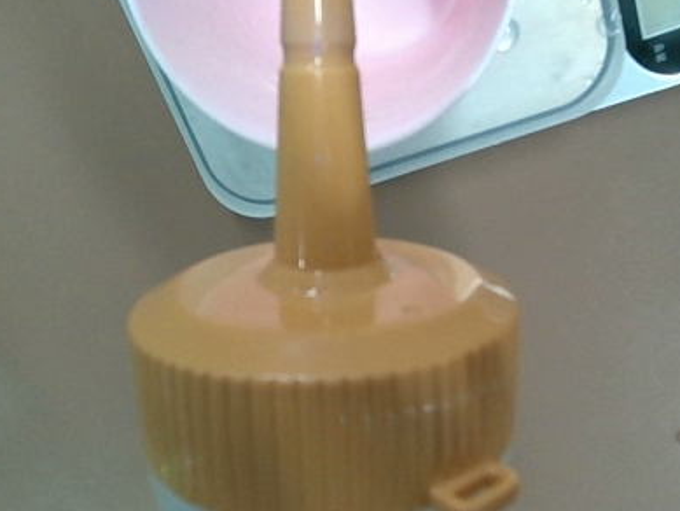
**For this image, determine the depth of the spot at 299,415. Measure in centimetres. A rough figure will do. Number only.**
7

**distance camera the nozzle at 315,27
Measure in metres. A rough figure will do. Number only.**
0.10

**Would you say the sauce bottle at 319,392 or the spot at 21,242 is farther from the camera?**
spot at 21,242

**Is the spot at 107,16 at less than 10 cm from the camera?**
No.

